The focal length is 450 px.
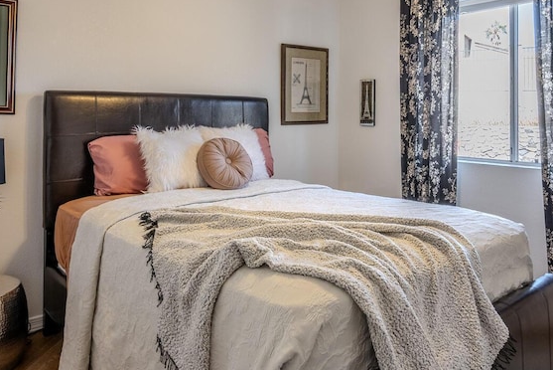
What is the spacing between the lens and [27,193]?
8.99 feet

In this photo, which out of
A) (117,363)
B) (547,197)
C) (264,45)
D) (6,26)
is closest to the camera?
(117,363)

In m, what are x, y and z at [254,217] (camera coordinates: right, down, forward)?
(-0.09, 0.14, 1.92)

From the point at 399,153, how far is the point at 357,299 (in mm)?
3031

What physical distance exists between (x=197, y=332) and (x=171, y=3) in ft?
8.67

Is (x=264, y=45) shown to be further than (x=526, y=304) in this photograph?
Yes

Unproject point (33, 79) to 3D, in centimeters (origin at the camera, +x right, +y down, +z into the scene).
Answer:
(-147, -64, 270)

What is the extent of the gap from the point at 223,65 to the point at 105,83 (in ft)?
3.28

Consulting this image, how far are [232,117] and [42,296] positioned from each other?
5.98 ft

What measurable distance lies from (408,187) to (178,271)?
2769 mm

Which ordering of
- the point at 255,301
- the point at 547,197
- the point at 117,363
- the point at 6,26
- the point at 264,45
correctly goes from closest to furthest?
the point at 255,301 < the point at 117,363 < the point at 6,26 < the point at 547,197 < the point at 264,45

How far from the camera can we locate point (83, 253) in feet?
6.96

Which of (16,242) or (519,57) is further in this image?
(519,57)

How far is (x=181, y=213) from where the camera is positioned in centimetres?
199

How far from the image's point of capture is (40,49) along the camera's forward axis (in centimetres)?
270

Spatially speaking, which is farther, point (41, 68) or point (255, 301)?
point (41, 68)

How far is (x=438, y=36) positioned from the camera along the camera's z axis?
142 inches

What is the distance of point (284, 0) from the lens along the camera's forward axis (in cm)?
400

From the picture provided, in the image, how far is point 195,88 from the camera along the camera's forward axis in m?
3.45

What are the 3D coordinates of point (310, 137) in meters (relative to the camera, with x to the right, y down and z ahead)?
(0.32, -0.45, 4.34)

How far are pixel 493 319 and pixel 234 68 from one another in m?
2.75

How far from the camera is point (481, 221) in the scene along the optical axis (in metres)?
2.10

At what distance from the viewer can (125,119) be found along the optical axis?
2944 mm
